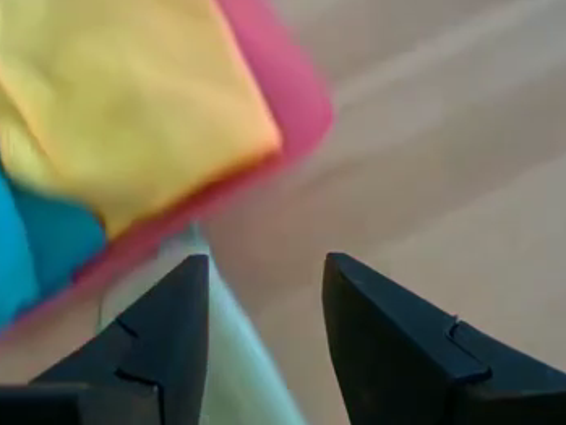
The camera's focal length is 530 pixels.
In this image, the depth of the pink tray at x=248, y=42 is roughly 11.8 inches.
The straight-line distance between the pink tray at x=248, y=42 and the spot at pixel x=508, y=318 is 8.4 inches.
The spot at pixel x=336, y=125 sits 12.3 inches from the camera.
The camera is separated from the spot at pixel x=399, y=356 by 2.9 inches.
